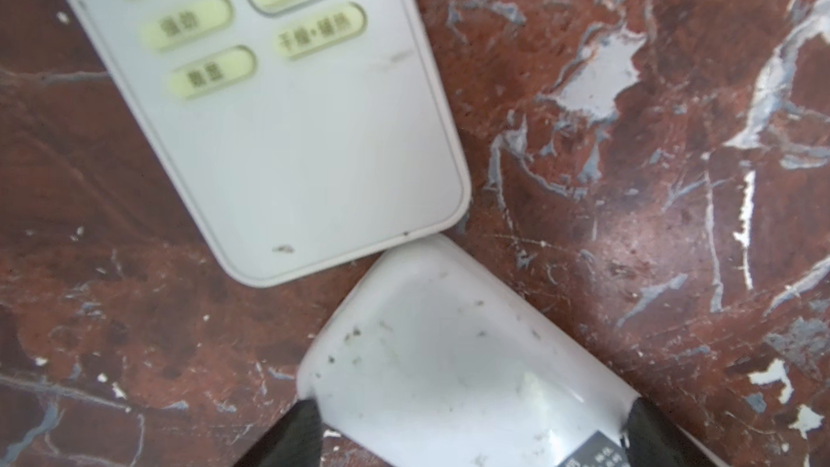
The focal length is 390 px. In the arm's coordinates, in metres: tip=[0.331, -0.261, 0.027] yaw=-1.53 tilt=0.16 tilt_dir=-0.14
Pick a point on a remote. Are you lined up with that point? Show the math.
Remote: at (462, 365)
Where the gripper would land: (470, 425)
Gap right in the picture ≈ -0.002 m
Gap up in the picture ≈ 0.017 m
Picture right, in the arm's axes = (cos(yaw), sin(yaw)) = (cos(-1.53), sin(-1.53)) = (0.041, -0.999)
Picture up, in the arm's axes = (-sin(yaw), cos(yaw)) = (0.999, 0.041)
Move = gap right × picture right + gap up × picture up = -0.002 × (0.041, -0.999) + 0.017 × (0.999, 0.041) = (0.017, 0.003) m
Goal = tip + move = (0.331, -0.261) + (0.017, 0.003) = (0.348, -0.258) m
Length of the move = √(0.017² + 0.003²) = 0.017 m
Lined up (within 0.02 m)? 0.017 < 0.02, so yes
